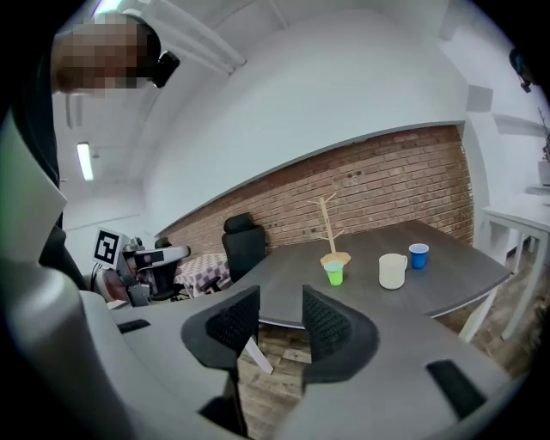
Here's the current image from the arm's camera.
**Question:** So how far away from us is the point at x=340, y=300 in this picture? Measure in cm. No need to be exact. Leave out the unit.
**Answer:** 38

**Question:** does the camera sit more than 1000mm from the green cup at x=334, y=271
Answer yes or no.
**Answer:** No.

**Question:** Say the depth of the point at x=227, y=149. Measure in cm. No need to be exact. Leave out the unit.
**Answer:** 117

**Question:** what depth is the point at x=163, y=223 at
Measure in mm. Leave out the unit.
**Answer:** 2217

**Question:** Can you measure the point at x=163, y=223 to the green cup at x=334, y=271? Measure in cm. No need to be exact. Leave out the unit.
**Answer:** 317

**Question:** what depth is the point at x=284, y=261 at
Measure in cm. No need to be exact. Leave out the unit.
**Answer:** 86

